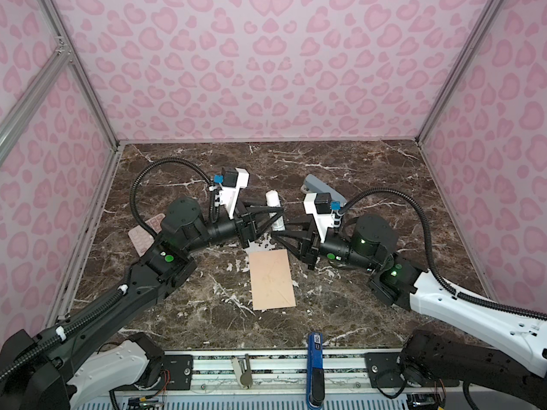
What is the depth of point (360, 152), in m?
1.20
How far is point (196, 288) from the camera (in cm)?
88.1
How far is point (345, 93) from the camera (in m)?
1.12
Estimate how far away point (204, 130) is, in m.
1.24
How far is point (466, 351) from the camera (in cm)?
57.6
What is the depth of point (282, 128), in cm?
123.3
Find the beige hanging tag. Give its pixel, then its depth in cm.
(243, 374), 72.6 cm
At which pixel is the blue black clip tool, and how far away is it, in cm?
(315, 389), 70.9 cm
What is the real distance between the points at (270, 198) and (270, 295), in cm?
36.1
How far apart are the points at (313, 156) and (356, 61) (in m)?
0.35
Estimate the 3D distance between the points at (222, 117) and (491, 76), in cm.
83.7
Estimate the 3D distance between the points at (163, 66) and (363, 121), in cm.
73.6
